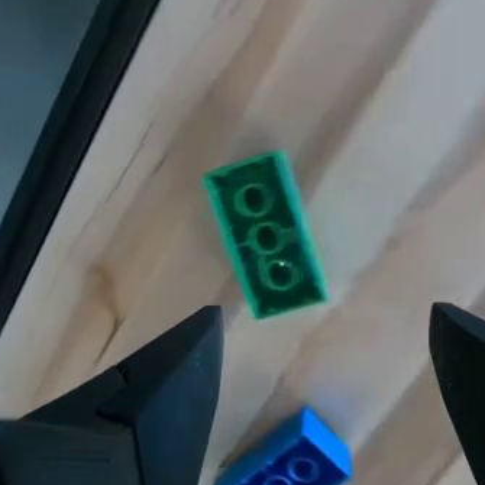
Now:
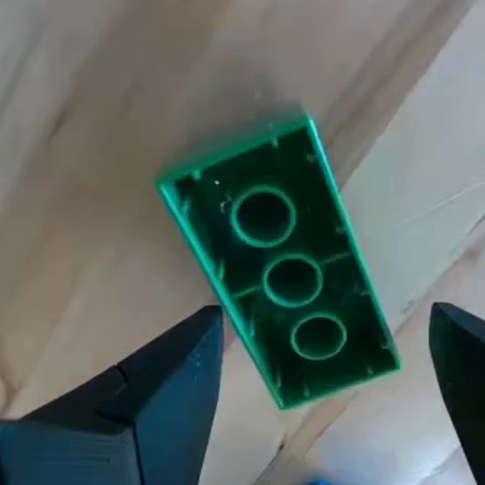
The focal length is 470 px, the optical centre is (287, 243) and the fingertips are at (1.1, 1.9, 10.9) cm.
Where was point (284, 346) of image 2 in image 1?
[259, 278]
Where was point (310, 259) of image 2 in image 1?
[274, 227]
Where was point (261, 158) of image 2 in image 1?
[254, 169]
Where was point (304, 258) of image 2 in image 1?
[271, 226]
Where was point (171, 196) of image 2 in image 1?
[209, 184]
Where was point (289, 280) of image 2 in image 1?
[263, 238]
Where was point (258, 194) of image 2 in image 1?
[250, 188]
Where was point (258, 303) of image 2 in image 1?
[248, 251]
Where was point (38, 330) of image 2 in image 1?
[139, 277]
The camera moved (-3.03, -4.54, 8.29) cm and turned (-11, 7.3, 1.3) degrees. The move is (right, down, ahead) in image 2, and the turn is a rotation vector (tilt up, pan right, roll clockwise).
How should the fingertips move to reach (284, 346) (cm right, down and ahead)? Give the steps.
In image 1: (259, 278)
Lens distortion: small
With the camera's turn undone = (259, 278) rotated by (11, -7.3, -1.3) degrees = (197, 189)
Disparity in y = 189 − 346 = -157 px
Pixels from centre = 189 − 243 = -54 px
Depth = (focal length × move down − pixels from centre × move ahead) ÷ disparity = (470 × (-4.54) − (-54) × 8.29) ÷ (-157) = (-2133.8 − (-447.66)) ÷ (-157) = -1686.14 ÷ (-157) = 10.7 cm
Right of the camera = (x − centre x) × depth ÷ focal length = (284 − 287) × 10.7 ÷ 470 = -0.1 cm
Down from the camera = (y − centre y) × depth ÷ focal length = (346 − 243) × 10.7 ÷ 470 = 2.3 cm
From the fingertips = (right, down, depth) − fingertips = (-0.1, 2.3, 10.7) − (1.1, 1.9, 10.9) = (-1.2, 0.4, -0.2) cm
Between the fingers? yes
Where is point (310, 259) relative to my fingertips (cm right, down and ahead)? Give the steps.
In image 1: (274, 227)
Lens distortion: small
With the camera's turn undone = (274, 227) rotated by (11, -7.3, -1.3) degrees = (211, 135)
Disparity in y = 135 − 259 = -124 px
Pixels from centre = 135 − 243 = -108 px
Depth = (focal length × move down − pixels from centre × move ahead) ÷ disparity = (470 × (-4.54) − (-108) × 8.29) ÷ (-124) = (-2133.8 − (-895.32)) ÷ (-124) = -1238.48 ÷ (-124) = 10.0 cm
Right of the camera = (x − centre x) × depth ÷ focal length = (310 − 287) × 10.0 ÷ 470 = 0.5 cm
Down from the camera = (y − centre y) × depth ÷ focal length = (259 − 243) × 10.0 ÷ 470 = 0.3 cm
From the fingertips = (right, down, depth) − fingertips = (0.5, 0.3, 10.0) − (1.1, 1.9, 10.9) = (-0.6, -1.6, -0.9) cm
Between the fingers? maybe
